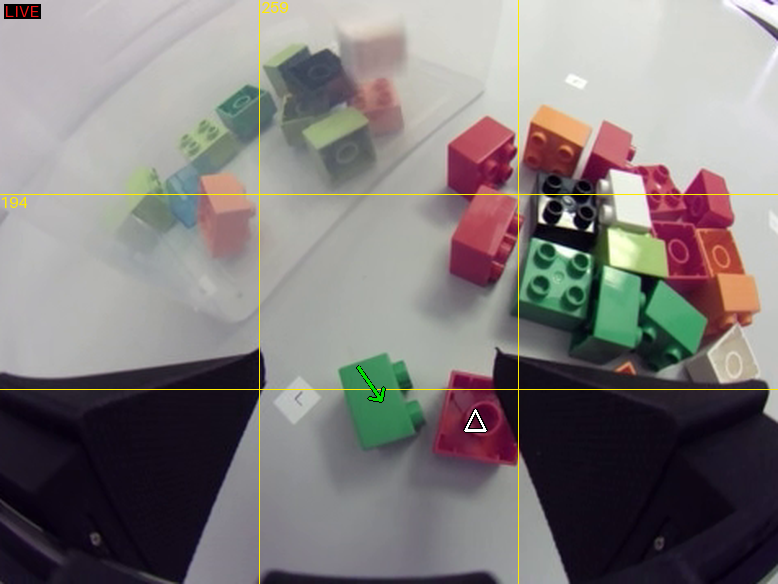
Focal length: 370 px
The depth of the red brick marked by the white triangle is 12.7 cm.
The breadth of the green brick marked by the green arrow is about 2.1 cm.
